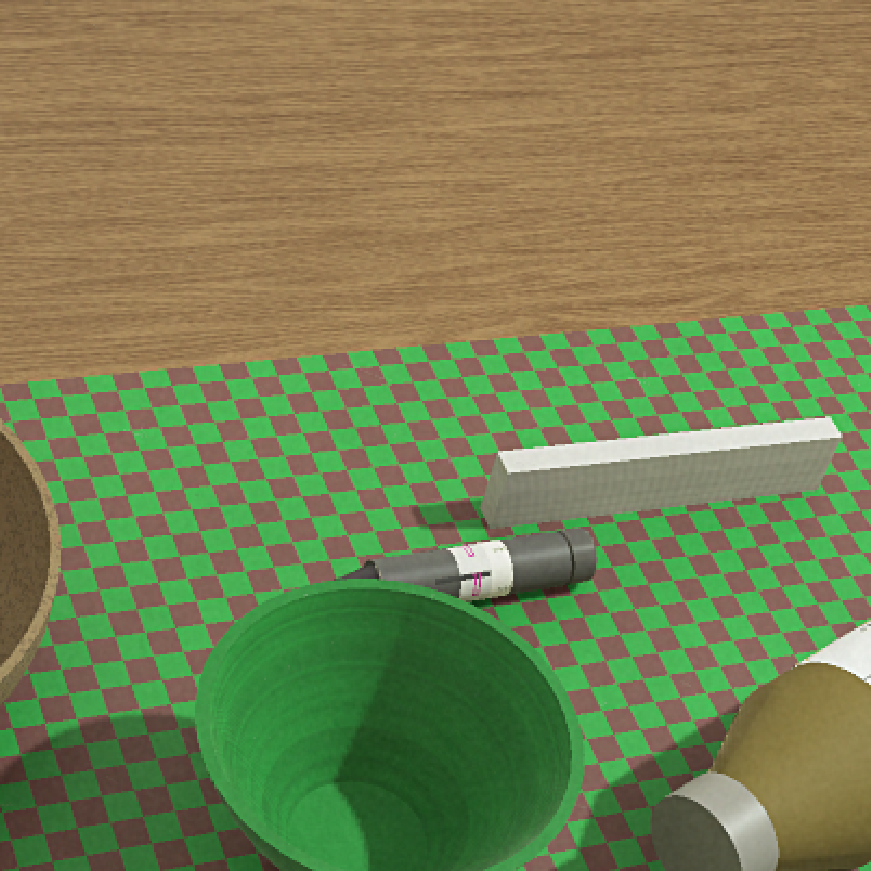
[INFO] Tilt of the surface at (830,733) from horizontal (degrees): 25
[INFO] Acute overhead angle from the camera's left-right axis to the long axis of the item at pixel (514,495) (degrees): 20
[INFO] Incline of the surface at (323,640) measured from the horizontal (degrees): 63
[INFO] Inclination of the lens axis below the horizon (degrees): 43
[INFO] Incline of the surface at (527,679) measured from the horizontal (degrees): 69
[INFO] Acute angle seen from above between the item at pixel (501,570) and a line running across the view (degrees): 22
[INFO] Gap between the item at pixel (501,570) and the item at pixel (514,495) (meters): 0.012
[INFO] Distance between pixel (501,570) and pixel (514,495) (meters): 0.030
